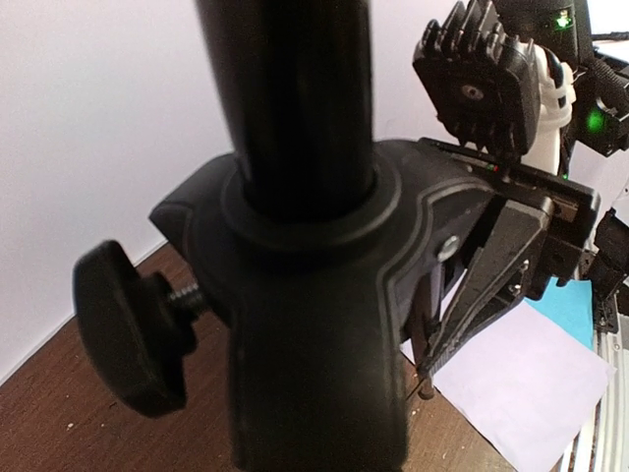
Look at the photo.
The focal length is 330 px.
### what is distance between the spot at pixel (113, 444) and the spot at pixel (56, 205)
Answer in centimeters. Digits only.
36.4

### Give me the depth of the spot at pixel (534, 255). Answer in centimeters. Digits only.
12.8

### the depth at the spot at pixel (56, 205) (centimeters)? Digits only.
40.3

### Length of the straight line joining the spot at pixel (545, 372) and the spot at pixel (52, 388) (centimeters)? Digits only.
68.0

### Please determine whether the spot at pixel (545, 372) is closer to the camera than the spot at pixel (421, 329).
no

